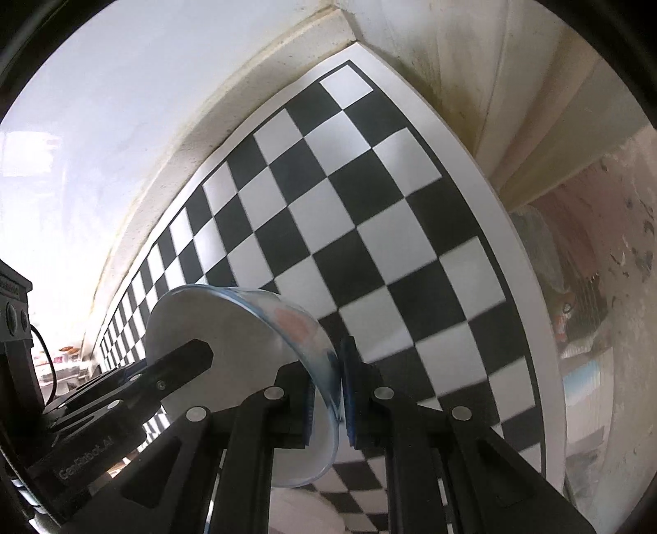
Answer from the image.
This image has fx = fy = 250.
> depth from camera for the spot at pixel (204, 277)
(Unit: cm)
around 24.0 cm
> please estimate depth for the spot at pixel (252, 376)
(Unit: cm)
around 15.4 cm
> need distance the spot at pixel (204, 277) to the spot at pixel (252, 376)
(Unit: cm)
around 13.3 cm
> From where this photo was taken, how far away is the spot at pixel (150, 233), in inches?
around 11.4 in
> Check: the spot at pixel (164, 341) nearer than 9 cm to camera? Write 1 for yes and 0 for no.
0
